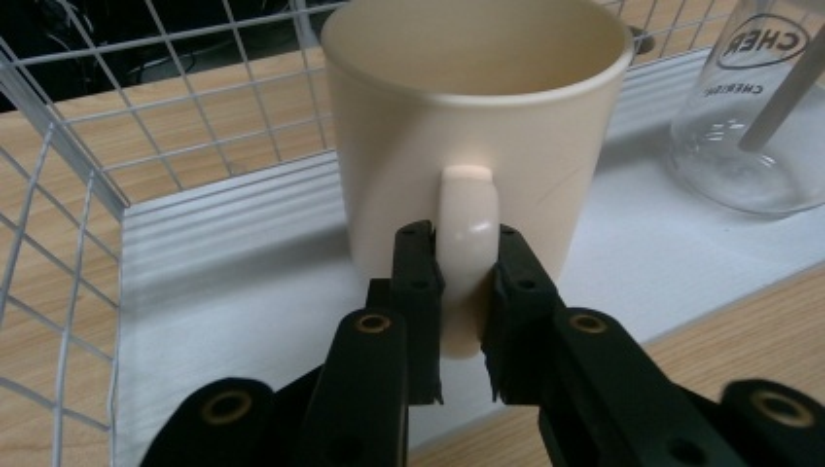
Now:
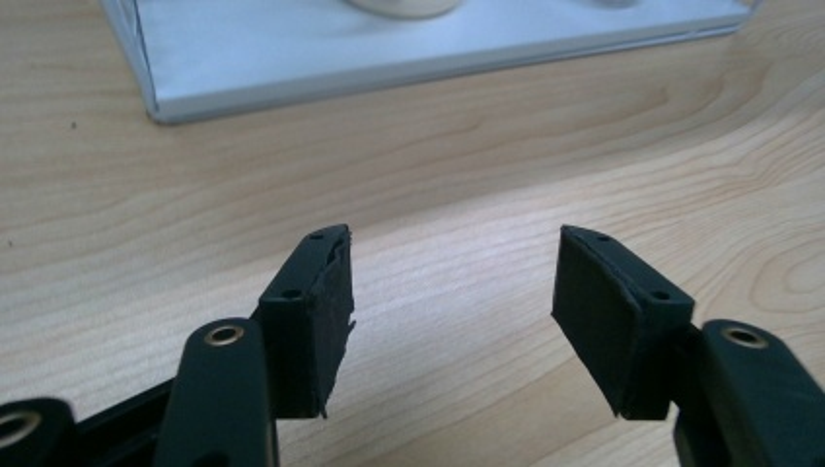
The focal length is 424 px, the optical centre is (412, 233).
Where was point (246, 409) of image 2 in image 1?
on the gripper
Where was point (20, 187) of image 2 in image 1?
out of view
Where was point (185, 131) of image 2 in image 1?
out of view
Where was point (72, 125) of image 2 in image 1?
out of view
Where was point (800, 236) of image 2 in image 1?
out of view
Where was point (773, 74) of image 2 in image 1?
out of view
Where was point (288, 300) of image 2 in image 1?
on the gripper
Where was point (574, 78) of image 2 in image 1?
[729, 358]
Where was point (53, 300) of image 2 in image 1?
out of view
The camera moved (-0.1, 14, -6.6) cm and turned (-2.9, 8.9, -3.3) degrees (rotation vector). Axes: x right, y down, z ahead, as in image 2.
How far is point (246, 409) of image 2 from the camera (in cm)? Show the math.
Match in image 1: it moves with the camera, so can't triangulate
Estimated depth ≈ 5.2 cm
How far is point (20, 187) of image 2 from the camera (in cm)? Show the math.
Match in image 1: out of view, so can't triangulate
Estimated depth ≈ 15.7 cm
